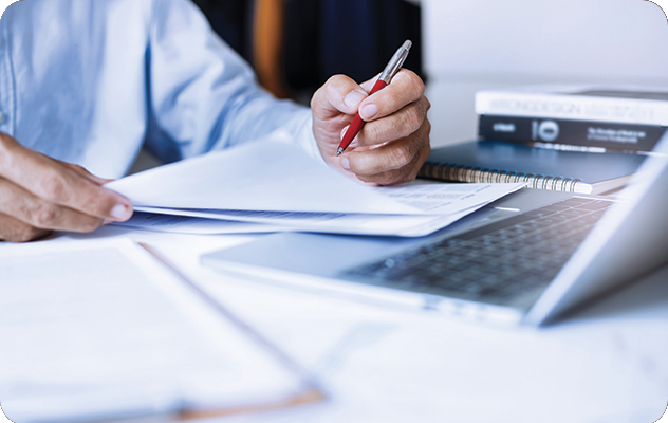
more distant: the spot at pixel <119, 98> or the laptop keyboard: spot at pixel <119, 98>
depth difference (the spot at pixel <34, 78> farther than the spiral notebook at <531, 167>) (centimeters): 21.9
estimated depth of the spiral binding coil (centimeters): 81.6
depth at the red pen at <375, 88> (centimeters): 79.5
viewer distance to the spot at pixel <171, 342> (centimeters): 51.9
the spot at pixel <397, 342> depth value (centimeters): 52.2
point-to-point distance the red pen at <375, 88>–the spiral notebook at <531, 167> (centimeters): 17.1
